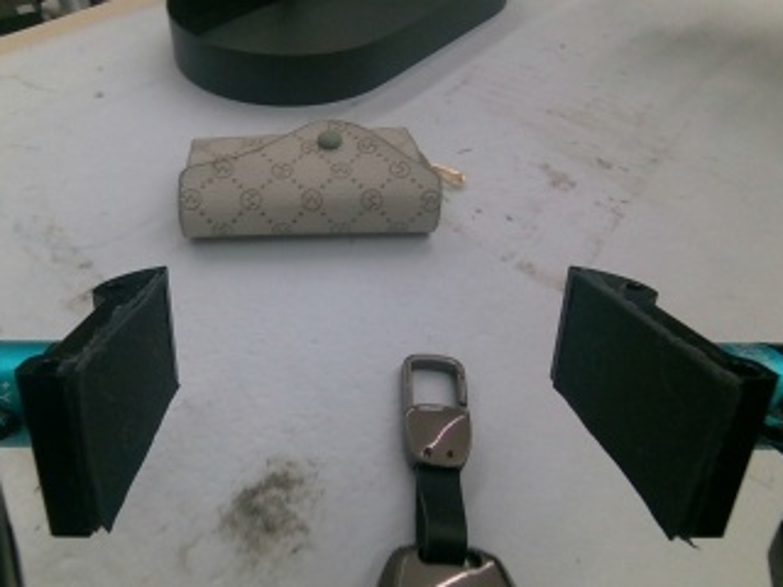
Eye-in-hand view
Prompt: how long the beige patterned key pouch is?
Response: It comes to about 111 millimetres.

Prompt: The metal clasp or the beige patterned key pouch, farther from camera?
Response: The beige patterned key pouch, by depth.

